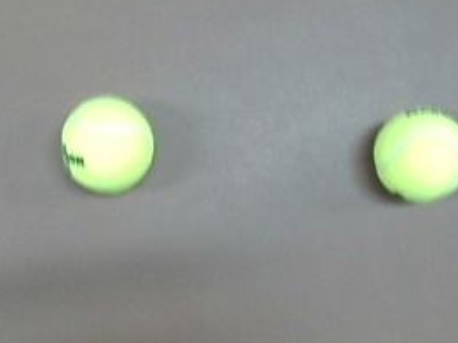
Edge to edge, how wide is the yellow-green tennis ball at 105,134, in millimeters? Just the number.
65

The yellow-green tennis ball at 105,134 is how far from the camera, in millimeters? Just the number.
476

